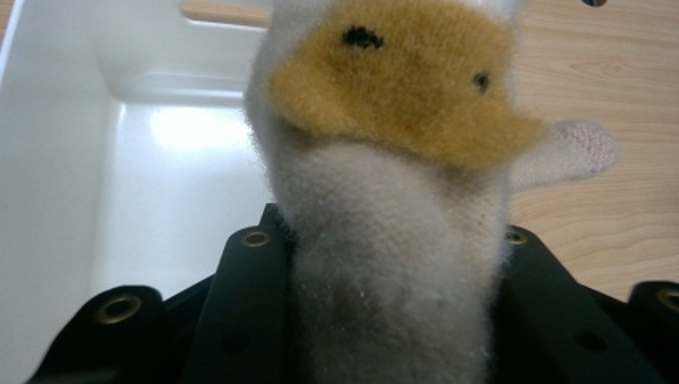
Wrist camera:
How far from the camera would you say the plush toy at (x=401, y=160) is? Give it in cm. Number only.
7.3
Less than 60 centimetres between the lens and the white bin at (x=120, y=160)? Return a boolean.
True
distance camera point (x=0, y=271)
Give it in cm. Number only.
16.1
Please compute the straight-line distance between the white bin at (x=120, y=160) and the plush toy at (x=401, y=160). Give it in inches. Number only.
9.4
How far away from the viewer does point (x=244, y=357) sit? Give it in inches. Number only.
2.0
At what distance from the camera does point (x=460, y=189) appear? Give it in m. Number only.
0.073
